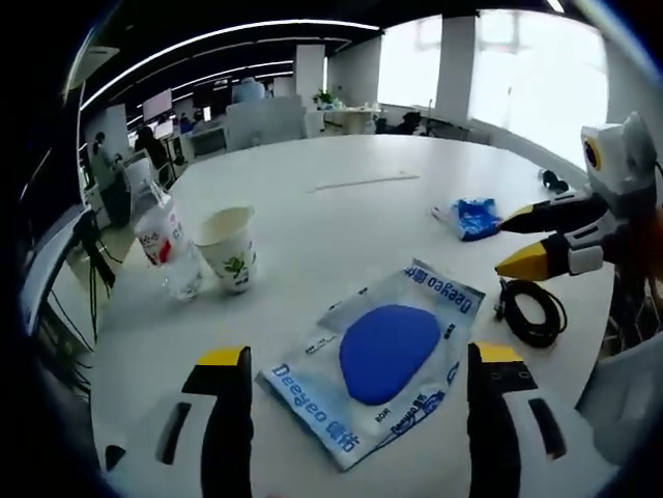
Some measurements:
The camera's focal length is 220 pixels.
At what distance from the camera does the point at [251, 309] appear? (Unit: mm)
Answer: ~220mm
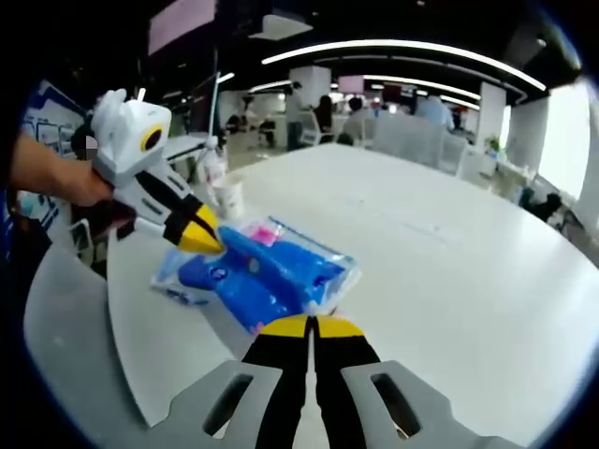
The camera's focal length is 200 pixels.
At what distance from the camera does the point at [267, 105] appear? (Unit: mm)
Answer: ~4577mm
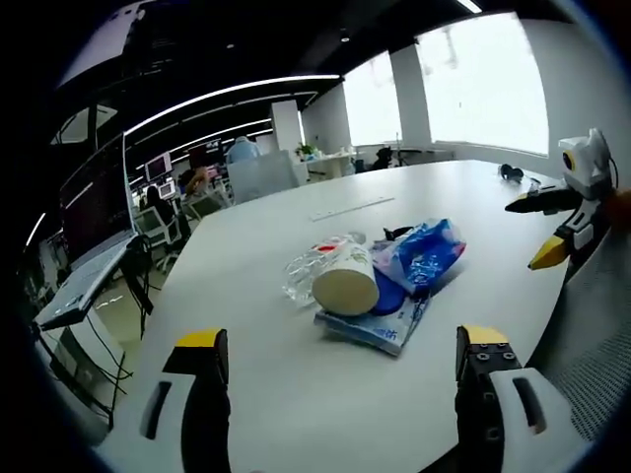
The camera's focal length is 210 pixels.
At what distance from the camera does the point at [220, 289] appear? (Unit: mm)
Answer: ~347mm
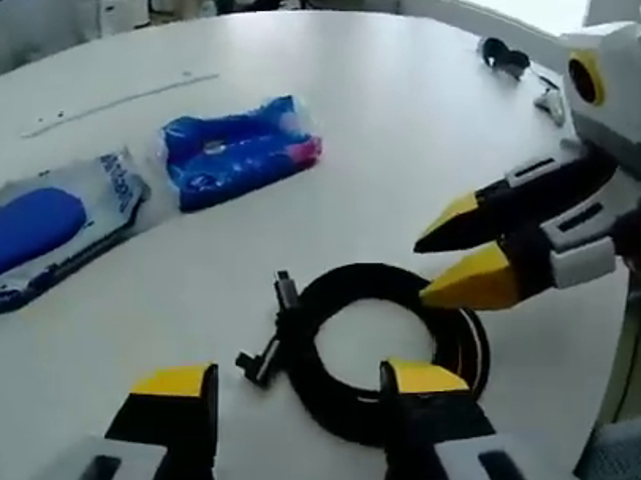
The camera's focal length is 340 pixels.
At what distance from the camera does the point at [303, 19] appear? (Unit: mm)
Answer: ~862mm
